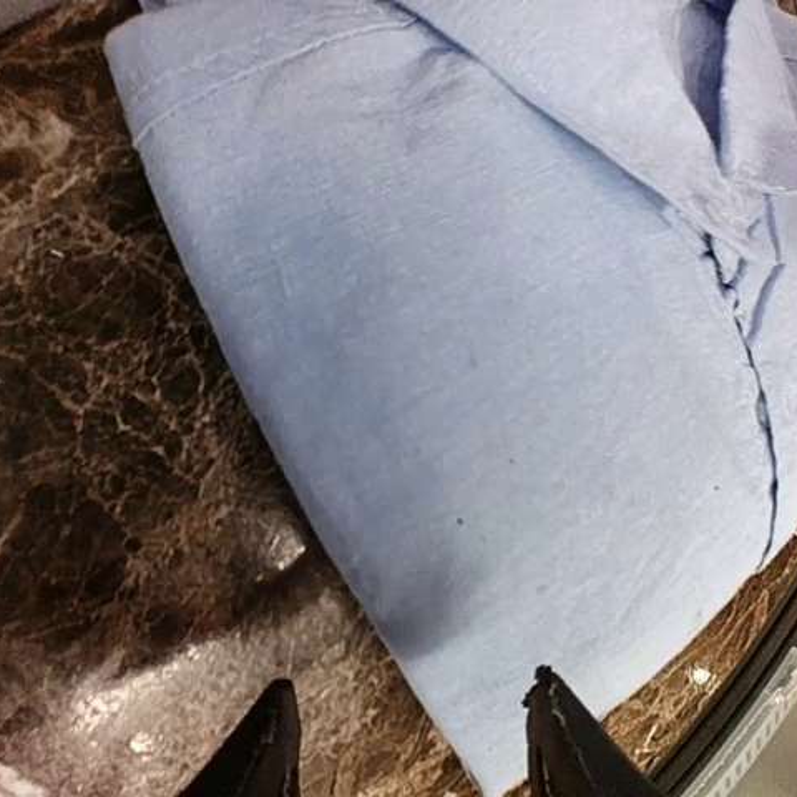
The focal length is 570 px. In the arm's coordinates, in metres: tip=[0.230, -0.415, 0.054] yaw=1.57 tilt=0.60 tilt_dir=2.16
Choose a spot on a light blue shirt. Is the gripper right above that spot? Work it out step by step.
Light blue shirt: at (525, 258)
Spot straight below the gripper: (336, 622)
Error right in the image: about 0.027 m
Error up in the image: about 0.078 m
Image right, in the arm's axes = (cos(yaw), sin(yaw)) = (cos(1.57), sin(1.57)) = (0.001, 1.000)
Image up, in the arm's axes = (-sin(yaw), cos(yaw)) = (-1.000, 0.001)
Move = error right * image right + error up * image up = 0.027 * (0.001, 1.000) + 0.078 * (-1.000, 0.001) = (-0.078, 0.027) m
Goal = tip + move = (0.230, -0.415) + (-0.078, 0.027) = (0.152, -0.388) m
Length of the move = sqrt((-0.078)^2 + 0.027^2) = 0.083 m
Lined up (within 0.02 m)? 0.083 >= 0.02, so no
